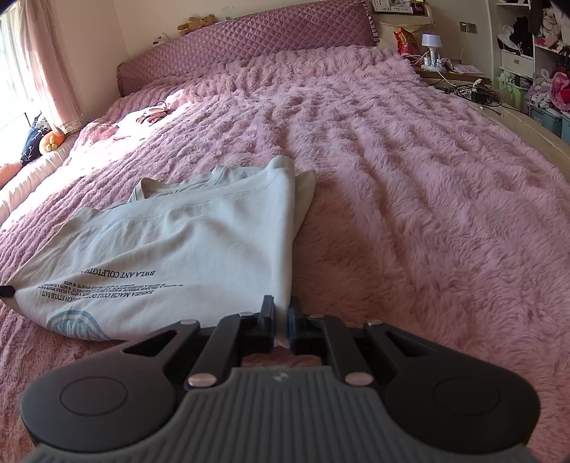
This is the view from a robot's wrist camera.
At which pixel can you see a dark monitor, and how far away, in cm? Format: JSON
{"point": null, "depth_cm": null}
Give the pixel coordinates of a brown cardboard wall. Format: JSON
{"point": null}
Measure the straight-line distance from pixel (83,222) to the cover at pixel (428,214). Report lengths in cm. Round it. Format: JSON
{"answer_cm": 58}
